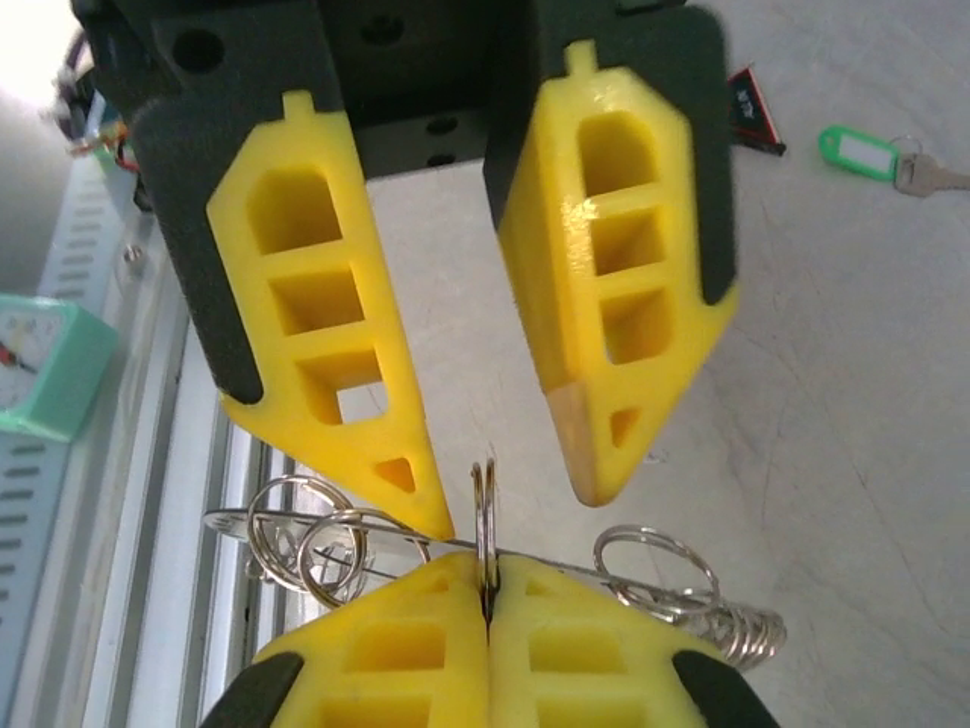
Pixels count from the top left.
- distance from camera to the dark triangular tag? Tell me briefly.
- It's roughly 33.2 cm from the lens.
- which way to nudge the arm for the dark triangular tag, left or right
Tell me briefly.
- right
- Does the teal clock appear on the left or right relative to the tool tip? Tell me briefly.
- From what I can see, left.
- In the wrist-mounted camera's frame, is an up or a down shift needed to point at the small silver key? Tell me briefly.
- In the picture, up.
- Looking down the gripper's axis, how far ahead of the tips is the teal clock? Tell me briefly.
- Estimated 17.7 cm.
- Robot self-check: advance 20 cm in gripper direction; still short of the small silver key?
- Yes
